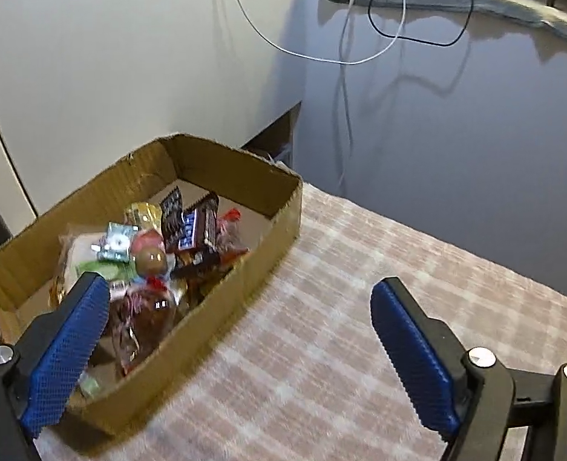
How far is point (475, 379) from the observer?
0.236 ft

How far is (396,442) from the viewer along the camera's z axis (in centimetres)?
22.5

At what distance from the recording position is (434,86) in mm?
645

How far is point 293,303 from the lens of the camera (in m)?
0.31

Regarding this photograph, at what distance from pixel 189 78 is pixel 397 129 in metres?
0.46

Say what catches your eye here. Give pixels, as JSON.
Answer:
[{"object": "box", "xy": [284, 209]}]

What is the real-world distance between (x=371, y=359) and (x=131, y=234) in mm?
217

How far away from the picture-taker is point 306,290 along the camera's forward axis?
1.042 ft

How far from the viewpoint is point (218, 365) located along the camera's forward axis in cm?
26.6

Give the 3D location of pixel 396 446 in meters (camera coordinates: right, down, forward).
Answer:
(0.083, 0.153, 0.223)

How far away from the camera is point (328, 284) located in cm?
32.1

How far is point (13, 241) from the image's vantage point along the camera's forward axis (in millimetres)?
257

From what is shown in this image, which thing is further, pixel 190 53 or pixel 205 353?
pixel 190 53

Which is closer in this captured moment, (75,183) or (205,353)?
(205,353)

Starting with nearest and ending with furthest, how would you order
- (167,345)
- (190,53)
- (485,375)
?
(485,375), (167,345), (190,53)

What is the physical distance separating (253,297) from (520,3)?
0.62 m

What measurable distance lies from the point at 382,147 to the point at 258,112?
293mm

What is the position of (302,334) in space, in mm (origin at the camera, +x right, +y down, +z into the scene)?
(16, 83, 288)
